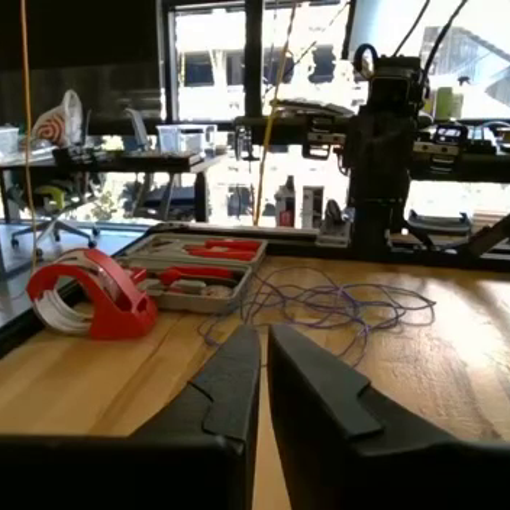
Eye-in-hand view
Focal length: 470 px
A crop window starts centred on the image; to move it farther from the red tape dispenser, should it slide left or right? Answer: Right.
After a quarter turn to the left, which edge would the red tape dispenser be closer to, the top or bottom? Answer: Bottom.
